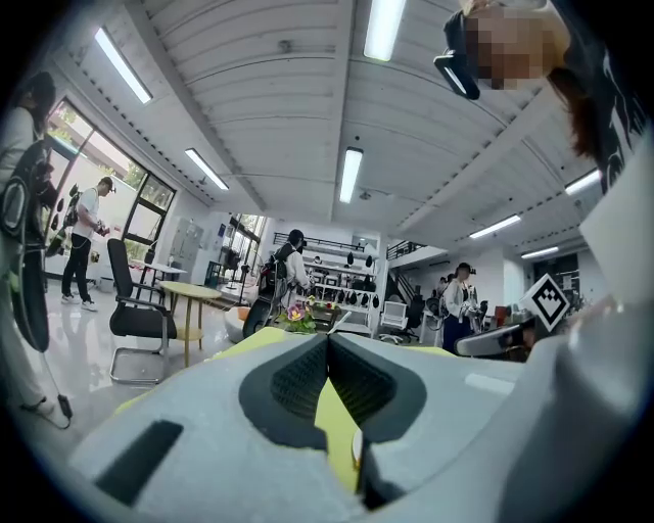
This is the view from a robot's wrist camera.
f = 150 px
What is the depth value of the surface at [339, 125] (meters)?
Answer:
Roughly 1.369 meters.
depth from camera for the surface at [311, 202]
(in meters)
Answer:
Roughly 3.577 meters.
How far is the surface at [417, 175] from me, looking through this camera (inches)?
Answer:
Roughly 82.2 inches.
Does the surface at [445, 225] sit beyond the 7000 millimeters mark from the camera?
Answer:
No.
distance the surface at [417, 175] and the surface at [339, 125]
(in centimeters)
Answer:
Roughly 149.8 centimeters.
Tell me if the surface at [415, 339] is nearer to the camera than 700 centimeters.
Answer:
Yes.
